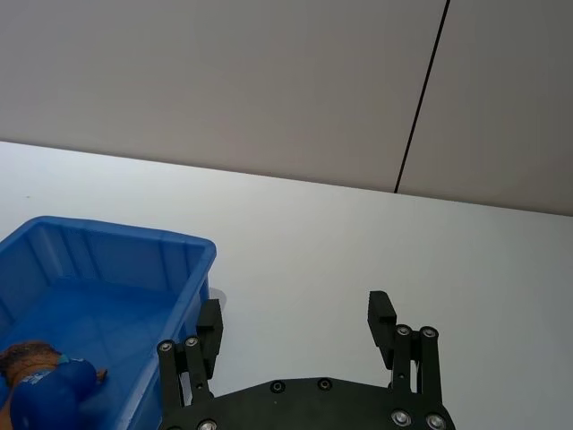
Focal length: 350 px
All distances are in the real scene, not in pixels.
How far off is pixel column 116, row 378 from pixel column 331, row 406? No need to be exact. -> 24 cm
Find the depth of pixel column 331, row 406. No need to be exact. -> 11 cm
Could you estimate how far pixel column 37, row 227 is from the camera? No need to be exact. -> 32 cm
Tell me which of pixel column 427, row 116 and pixel column 116, row 378 sits nearer to the lens. -> Pixel column 116, row 378
How far is pixel column 519, row 266 away from pixel column 508, row 104? No need to be exact. -> 20 cm
Range to pixel column 296, row 59? No need to be exact. -> 45 cm
Depth of pixel column 508, row 104 from the viewer? No need to be exact. -> 44 cm
Pixel column 519, row 266 is how far from the camera? No need to be exact. -> 42 cm
